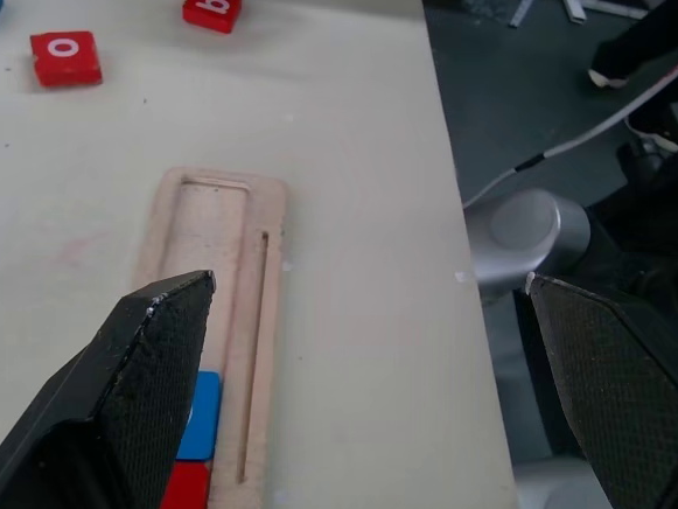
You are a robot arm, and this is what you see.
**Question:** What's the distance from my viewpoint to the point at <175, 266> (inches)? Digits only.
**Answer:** 7.7

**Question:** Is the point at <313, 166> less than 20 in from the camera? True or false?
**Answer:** true

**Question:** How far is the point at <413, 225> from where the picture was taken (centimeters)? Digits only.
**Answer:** 23.5

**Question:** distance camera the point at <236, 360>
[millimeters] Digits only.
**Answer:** 178

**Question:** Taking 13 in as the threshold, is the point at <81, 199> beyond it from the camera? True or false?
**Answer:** false

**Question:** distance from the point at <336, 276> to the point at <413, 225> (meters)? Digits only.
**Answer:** 0.052

